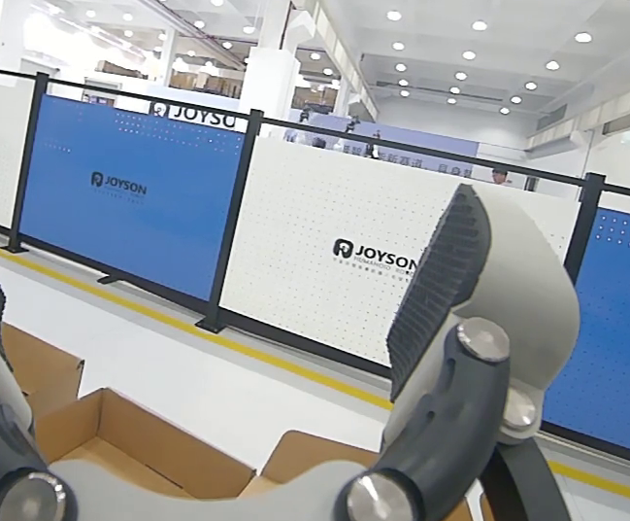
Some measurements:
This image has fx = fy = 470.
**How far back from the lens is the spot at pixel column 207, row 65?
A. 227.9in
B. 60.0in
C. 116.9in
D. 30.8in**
A

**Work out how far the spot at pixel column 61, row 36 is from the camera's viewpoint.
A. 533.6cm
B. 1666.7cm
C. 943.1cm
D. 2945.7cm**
A

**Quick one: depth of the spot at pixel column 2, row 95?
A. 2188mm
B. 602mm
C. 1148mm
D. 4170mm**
A

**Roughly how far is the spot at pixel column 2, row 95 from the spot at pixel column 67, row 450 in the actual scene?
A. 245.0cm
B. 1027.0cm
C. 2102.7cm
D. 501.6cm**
A

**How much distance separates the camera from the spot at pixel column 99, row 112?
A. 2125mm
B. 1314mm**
A

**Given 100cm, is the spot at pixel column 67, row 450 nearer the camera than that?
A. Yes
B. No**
A

